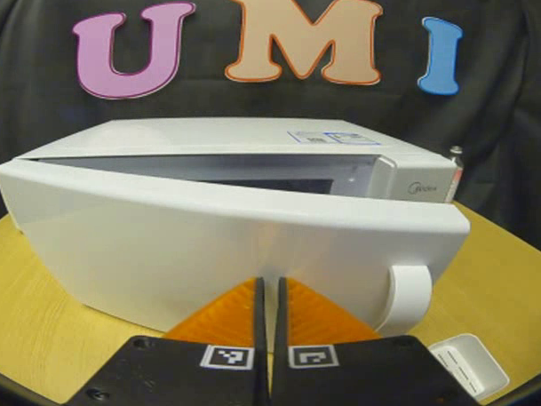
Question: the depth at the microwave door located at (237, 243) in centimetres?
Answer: 14.6

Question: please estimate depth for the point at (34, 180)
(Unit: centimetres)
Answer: 14.2

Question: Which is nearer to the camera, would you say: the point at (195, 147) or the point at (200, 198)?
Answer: point at (200, 198)

